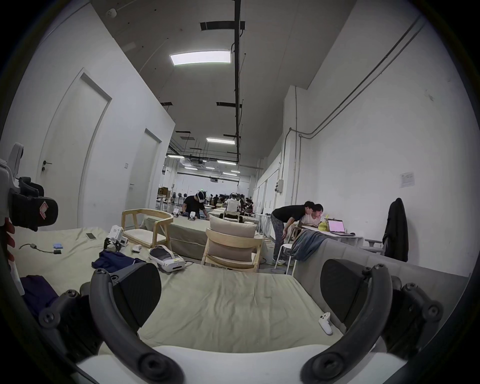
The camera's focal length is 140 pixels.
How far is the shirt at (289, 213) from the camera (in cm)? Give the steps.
Real span ≈ 60.1 cm
Edges: (273, 216), (304, 211)
Span in pixels = √((304 − 273)² + (216 − 211)²) = 31 px
Distance from the camera = focal length × real span ÷ span in pixels = 140 × 60.1 ÷ 31 = 271.4 cm
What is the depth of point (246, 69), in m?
3.548
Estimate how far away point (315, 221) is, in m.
2.564
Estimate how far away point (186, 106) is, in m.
5.851
